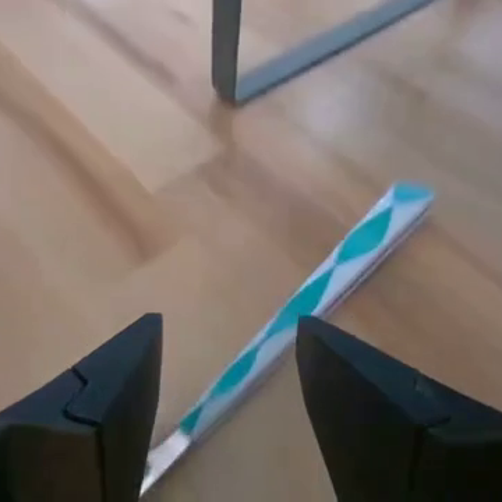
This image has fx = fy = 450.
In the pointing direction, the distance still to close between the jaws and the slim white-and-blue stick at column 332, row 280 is 1.3 in.
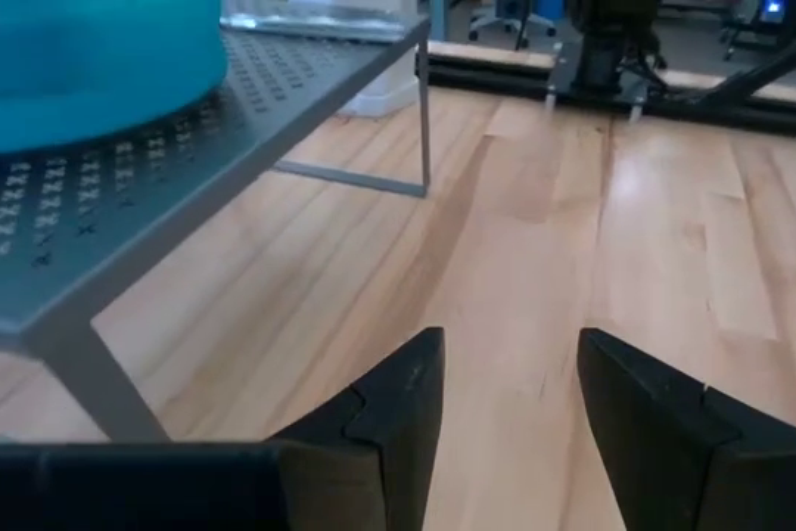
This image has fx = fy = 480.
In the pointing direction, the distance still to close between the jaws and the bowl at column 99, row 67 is 2.9 in.
